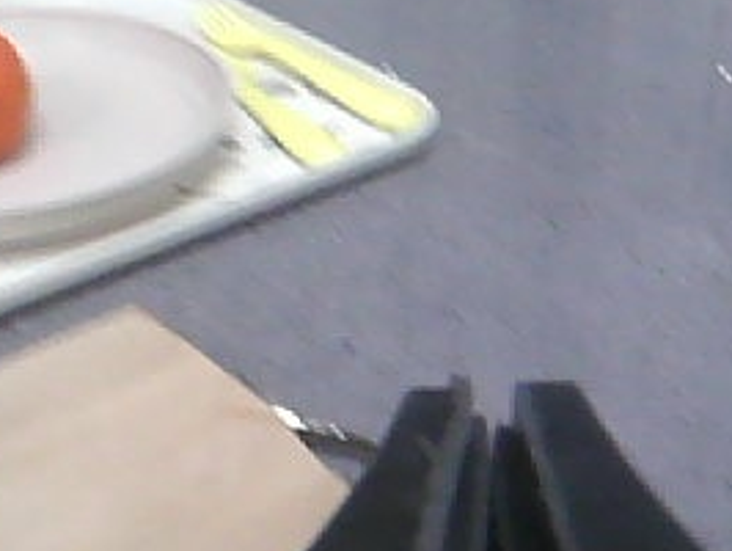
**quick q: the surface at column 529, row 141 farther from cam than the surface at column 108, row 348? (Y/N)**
Y

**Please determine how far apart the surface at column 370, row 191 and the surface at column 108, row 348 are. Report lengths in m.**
0.163

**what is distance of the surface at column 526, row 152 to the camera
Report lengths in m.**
0.617

